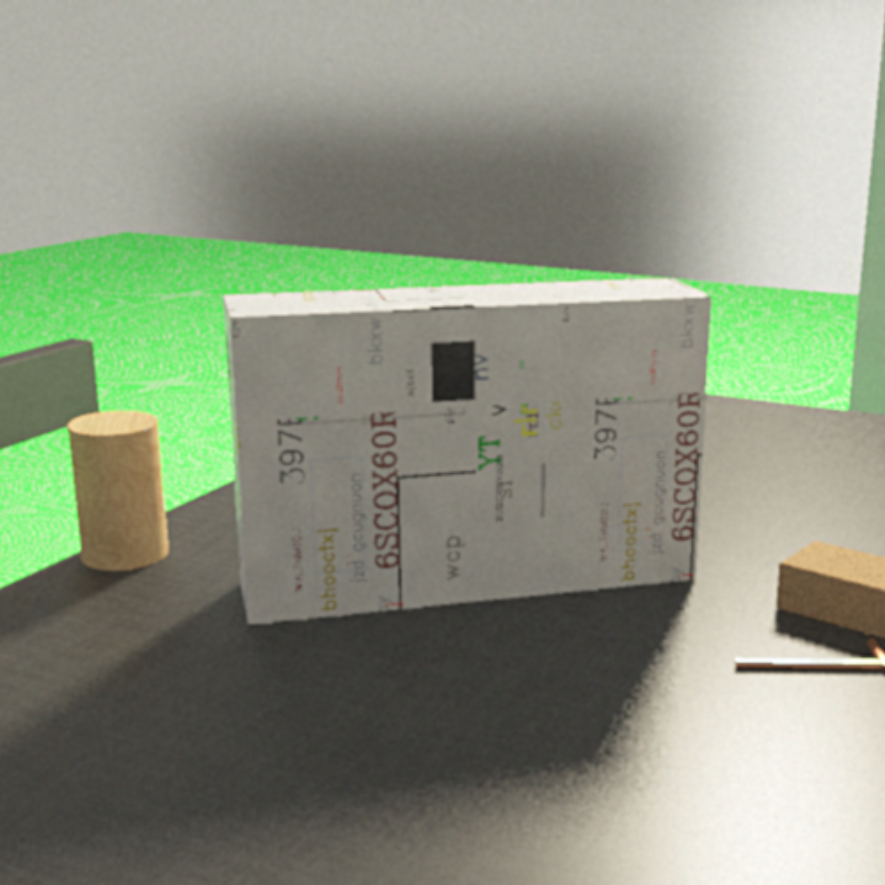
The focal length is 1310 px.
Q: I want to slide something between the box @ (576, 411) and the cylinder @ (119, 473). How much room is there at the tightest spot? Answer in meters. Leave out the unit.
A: 0.063
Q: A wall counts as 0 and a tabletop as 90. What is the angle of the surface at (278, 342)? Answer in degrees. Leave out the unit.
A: 0
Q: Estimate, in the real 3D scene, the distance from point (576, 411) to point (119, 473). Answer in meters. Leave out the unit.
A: 0.261
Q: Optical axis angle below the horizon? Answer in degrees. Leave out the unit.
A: 17
